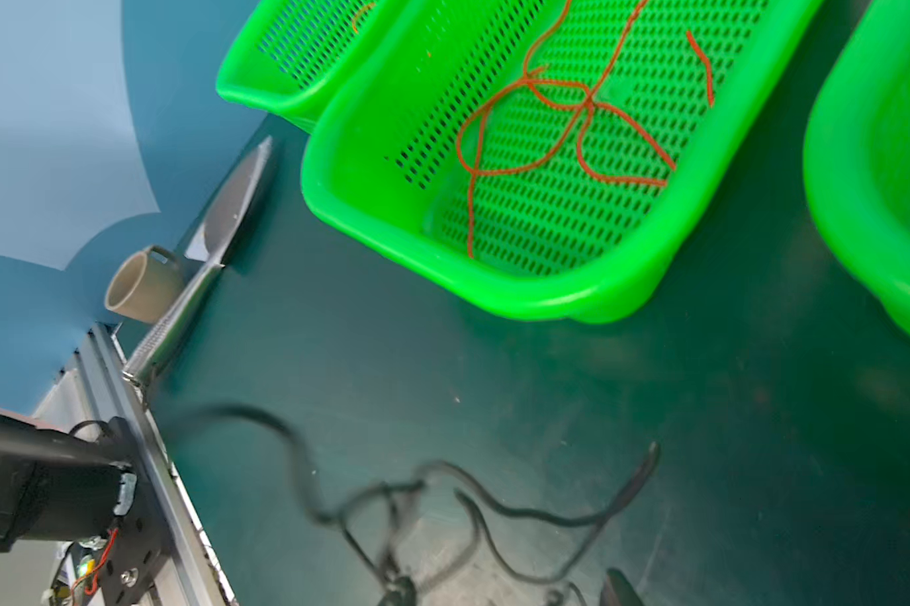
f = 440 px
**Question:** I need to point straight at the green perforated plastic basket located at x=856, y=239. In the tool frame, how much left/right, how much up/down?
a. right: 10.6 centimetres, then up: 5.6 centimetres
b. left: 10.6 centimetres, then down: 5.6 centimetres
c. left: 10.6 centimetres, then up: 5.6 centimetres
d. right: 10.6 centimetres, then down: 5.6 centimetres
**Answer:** a

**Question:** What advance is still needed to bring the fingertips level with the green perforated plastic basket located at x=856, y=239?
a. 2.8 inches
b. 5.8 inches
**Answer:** a

